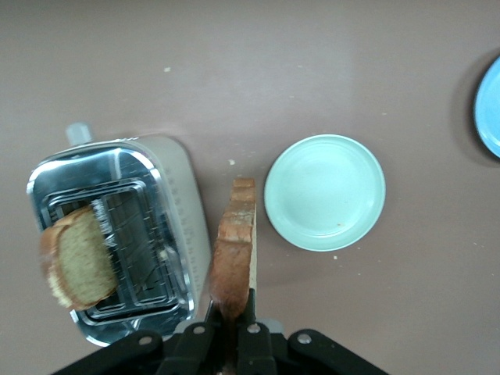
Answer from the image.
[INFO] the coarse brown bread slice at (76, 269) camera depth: 32.2 cm.
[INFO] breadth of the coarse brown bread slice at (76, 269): 7.5 cm.
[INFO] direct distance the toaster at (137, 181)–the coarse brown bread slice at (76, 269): 11.4 cm.
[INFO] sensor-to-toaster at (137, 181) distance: 32.8 cm.
